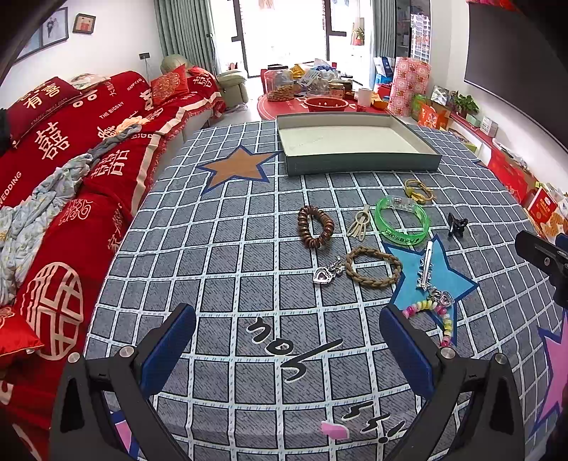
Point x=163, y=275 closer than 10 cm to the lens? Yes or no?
No
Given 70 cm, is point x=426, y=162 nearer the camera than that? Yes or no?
Yes
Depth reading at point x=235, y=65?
About 317.7 cm
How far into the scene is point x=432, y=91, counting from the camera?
About 169.0 cm
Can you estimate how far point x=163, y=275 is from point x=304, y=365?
About 18.3 cm
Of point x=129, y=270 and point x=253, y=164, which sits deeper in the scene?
Point x=253, y=164
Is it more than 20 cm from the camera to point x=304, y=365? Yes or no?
No
